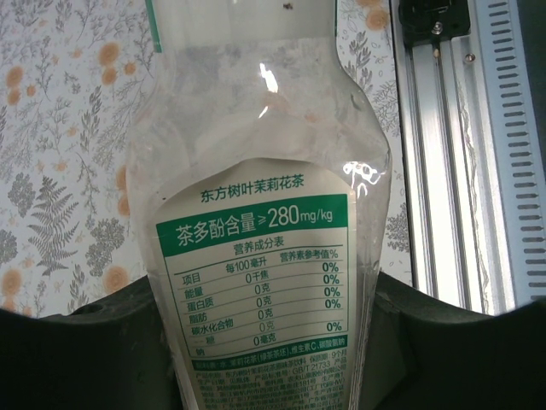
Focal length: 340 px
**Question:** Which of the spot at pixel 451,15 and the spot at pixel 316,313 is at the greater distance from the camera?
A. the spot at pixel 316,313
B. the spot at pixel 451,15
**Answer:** B.

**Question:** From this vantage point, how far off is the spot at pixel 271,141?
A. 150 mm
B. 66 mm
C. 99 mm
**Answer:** B.

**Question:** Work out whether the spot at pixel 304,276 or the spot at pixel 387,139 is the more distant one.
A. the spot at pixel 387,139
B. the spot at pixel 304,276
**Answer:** A.

